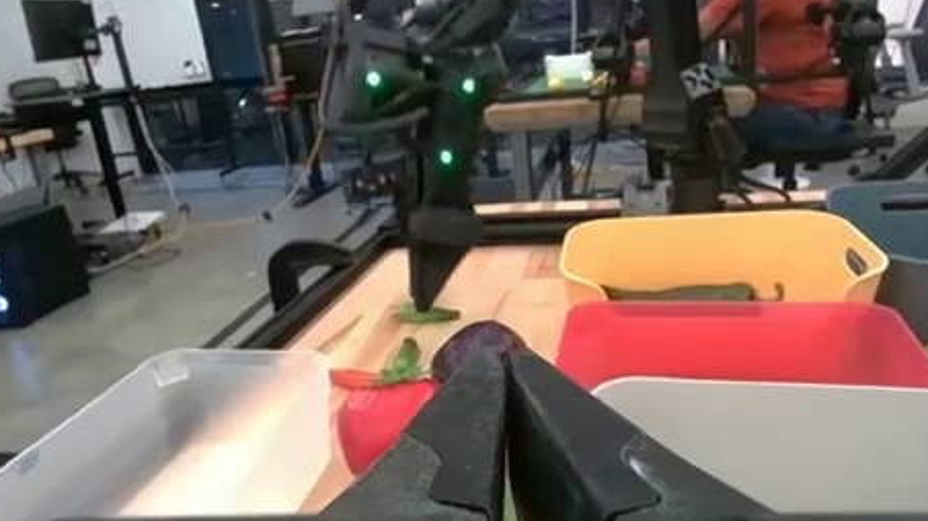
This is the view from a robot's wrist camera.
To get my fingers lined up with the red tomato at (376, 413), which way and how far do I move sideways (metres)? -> left 0.045 m
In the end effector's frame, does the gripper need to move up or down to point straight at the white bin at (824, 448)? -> down
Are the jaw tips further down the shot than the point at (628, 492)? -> no
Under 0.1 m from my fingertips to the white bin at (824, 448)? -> no
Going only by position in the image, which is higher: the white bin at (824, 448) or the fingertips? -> the fingertips
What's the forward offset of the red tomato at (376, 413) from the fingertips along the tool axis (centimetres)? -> 21.3 cm
